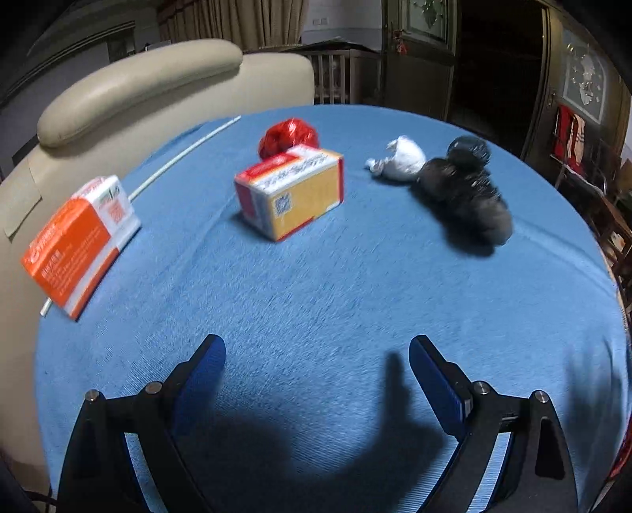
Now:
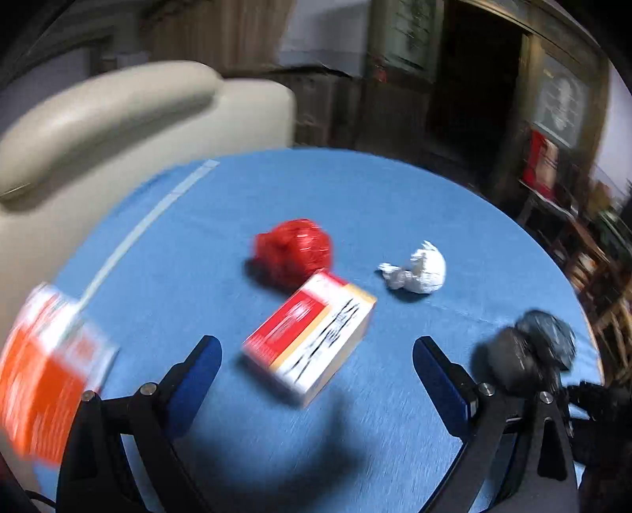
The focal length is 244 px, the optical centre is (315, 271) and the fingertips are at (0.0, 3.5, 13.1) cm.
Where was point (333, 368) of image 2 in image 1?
[307, 207]
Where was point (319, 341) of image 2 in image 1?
[288, 171]
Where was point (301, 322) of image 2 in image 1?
[278, 165]
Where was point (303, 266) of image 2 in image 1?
[291, 143]
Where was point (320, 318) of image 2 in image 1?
[293, 162]
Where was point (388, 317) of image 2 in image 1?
[369, 192]
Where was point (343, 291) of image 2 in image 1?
[317, 152]
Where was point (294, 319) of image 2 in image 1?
[274, 164]
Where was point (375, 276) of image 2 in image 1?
[362, 170]
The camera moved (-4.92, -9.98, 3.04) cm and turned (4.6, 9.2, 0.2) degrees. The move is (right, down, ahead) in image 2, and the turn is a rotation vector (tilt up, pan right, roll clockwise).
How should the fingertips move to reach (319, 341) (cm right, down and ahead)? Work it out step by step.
Match in image 1: (288, 171)
Lens distortion: small
Without the rotation = (288, 171) rotated by (-4.6, -9.2, -0.2) degrees = (248, 191)
Shift in y = 191 - 341 = -150 px
Pixels from centre = 191 - 271 = -80 px
Depth = (focal length * move down - pixels from centre * move ahead) / shift = (244 * (-9.98) - (-80) * 3.04) / (-150) = (-2435.12 - (-243.2)) / (-150) = -2191.92 / (-150) = 14.6 cm
Right of the camera ~ 0.2 cm
Down from the camera ~ 4.4 cm
From the fingertips = (right, down, depth) - fingertips = (0.2, 4.4, 14.6) - (0.0, 3.5, 13.1) = (0.2, 0.9, 1.5) cm
If I closed now, would that point be between the fingertips? maybe
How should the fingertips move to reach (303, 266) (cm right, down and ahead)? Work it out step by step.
Match in image 1: (291, 143)
Lens distortion: too large to triangulate
Depth ~ 18.4 cm
Right of the camera = (x - centre x) * depth / focal length = (303 - 315) * 18.4 / 244 = -0.9 cm
Down from the camera = (y - centre y) * depth / focal length = (266 - 271) * 18.4 / 244 = -0.4 cm
From the fingertips = (right, down, depth) - fingertips = (-0.9, -0.4, 18.4) - (0.0, 3.5, 13.1) = (-0.9, -3.9, 5.3) cm
If I closed now, would that point be between the fingertips? no
